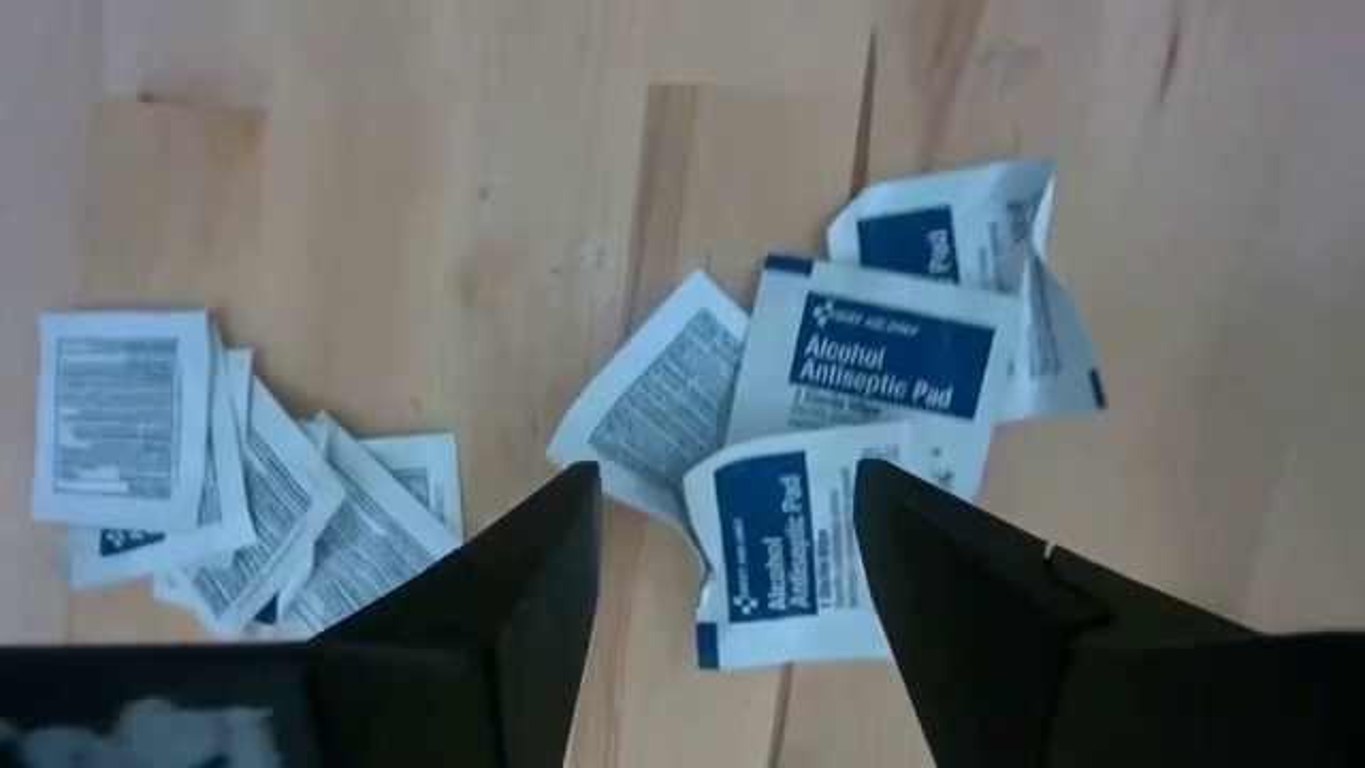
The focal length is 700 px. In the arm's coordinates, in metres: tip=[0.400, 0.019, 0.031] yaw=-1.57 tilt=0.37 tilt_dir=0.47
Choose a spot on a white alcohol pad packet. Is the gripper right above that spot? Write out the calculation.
White alcohol pad packet: pixel (647, 419)
Going straight down, the gripper lands at: (757, 472)
Error right in the image ≈ -0.022 m
Error up in the image ≈ 0.010 m
Image right, in the arm's axes = (cos(yaw), sin(yaw)) = (cos(-1.57), sin(-1.57)) = (0.001, -1.000)
Image up, in the arm's axes = (-sin(yaw), cos(yaw)) = (1.000, 0.001)
Move = error right × image right + error up × image up = -0.022 × (0.001, -1.000) + 0.010 × (1.000, 0.001) = (0.010, 0.022) m
New position = tip + move = (0.400, 0.019) + (0.010, 0.022) = (0.410, 0.041) m
Distance to move = √(0.010² + 0.022²) = 0.024 m
Lined up (within 0.02 m)? 0.024 ≥ 0.02, so no
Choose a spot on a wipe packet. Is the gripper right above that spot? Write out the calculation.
Wipe packet: pixel (879, 344)
Going straight down, the gripper lands at: (757, 472)
Error right in the image ≈ 0.024 m
Error up in the image ≈ 0.025 m
Image right, in the arm's axes = (cos(yaw), sin(yaw)) = (cos(-1.57), sin(-1.57)) = (0.001, -1.000)
Image up, in the arm's axes = (-sin(yaw), cos(yaw)) = (1.000, 0.001)
Move = error right × image right + error up × image up = 0.024 × (0.001, -1.000) + 0.025 × (1.000, 0.001) = (0.025, -0.024) m
New position = tip + move = (0.400, 0.019) + (0.025, -0.024) = (0.425, -0.005) m
Distance to move = √(0.025² + (-0.024)²) = 0.035 m
Lined up (within 0.02 m)? 0.035 ≥ 0.02, so no
